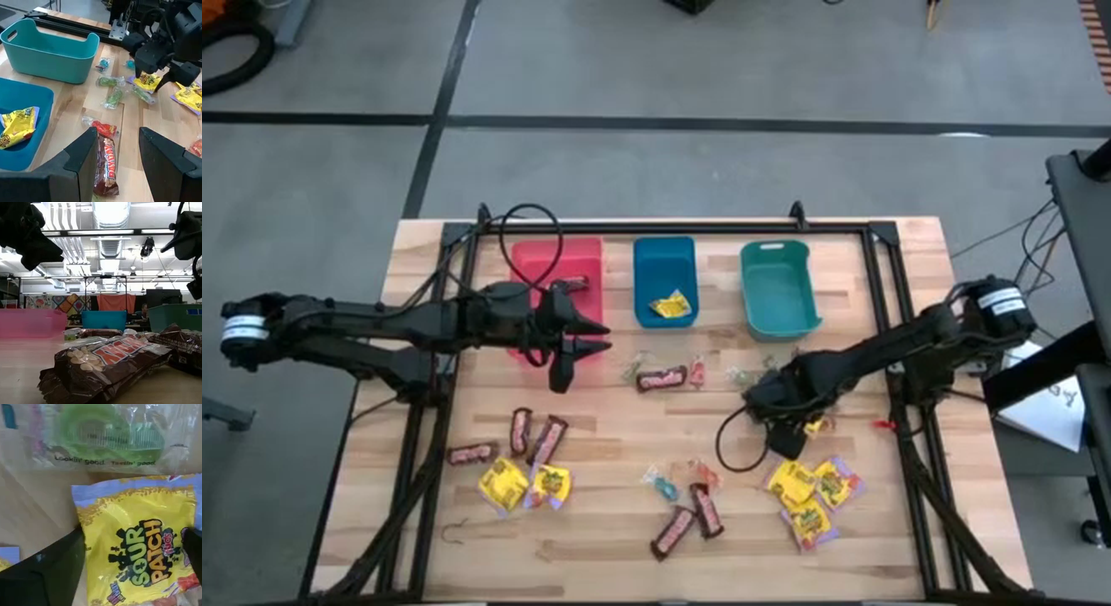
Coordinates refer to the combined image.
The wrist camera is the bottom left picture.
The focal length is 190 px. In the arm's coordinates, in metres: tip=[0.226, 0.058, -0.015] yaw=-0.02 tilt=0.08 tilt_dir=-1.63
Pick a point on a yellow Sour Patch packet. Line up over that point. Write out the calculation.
Yellow Sour Patch packet: at (138, 541)
Going straight down, the gripper lands at: (141, 537)
Error right in the image ≈ -0.003 m
Error up in the image ≈ 0.009 m, after correcting for the viewing angle (in raw pixels, the point is below the landing spot)
Image right, in the arm's axes = (cos(yaw), sin(yaw)) = (cos(-0.02), sin(-0.02)) = (1.000, -0.020)
Image up, in the arm's axes = (-sin(yaw), cos(yaw)) = (0.020, 1.000)
Move = error right · image right + error up · image up = -0.003 · (1.000, -0.020) + 0.009 · (0.020, 1.000) = (-0.003, 0.009) m
New position = tip + move = (0.226, 0.058) + (-0.003, 0.009) = (0.223, 0.067) m
Length of the move = √((-0.003)² + 0.009²) = 0.009 m
Lined up already (within 0.02 m)? 0.009 < 0.02, so yes
